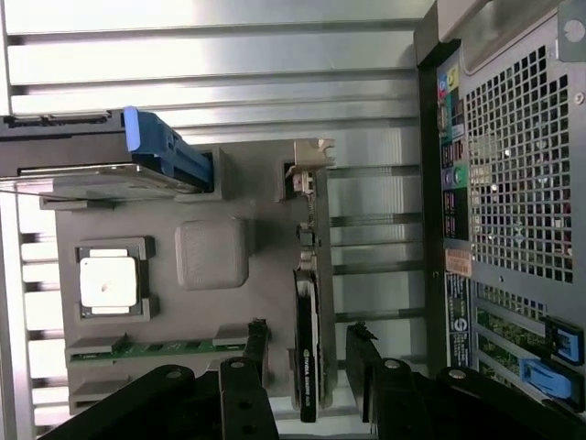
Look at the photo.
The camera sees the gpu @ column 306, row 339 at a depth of 21.6 centimeters.
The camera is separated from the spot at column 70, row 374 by 28.6 centimeters.
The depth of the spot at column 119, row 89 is 29.2 centimeters.
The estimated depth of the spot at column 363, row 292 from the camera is 30.1 centimeters.
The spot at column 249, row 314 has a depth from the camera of 29.1 centimeters.
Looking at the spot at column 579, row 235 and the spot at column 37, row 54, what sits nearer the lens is the spot at column 579, row 235.
